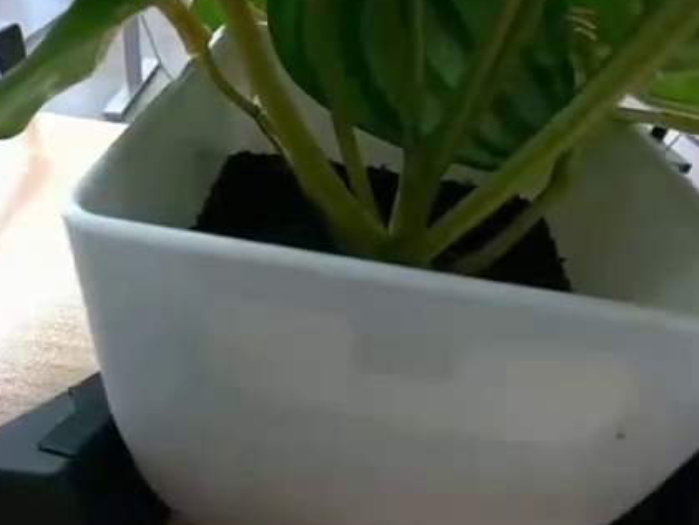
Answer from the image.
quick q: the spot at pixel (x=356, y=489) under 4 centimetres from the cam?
No

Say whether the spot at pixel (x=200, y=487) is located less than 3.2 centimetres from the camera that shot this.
No

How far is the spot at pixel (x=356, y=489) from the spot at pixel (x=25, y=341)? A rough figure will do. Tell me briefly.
Around 8 centimetres.

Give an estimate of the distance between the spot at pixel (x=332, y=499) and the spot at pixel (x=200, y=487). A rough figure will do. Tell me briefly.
Around 2 centimetres, point to point.

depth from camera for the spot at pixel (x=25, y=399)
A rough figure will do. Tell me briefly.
Roughly 10 centimetres.

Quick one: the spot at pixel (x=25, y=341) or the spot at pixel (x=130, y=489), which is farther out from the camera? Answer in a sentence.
My answer is the spot at pixel (x=25, y=341).

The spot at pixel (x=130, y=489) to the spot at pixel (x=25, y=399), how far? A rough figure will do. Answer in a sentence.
That's roughly 5 centimetres.

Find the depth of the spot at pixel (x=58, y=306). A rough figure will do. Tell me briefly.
About 12 centimetres.

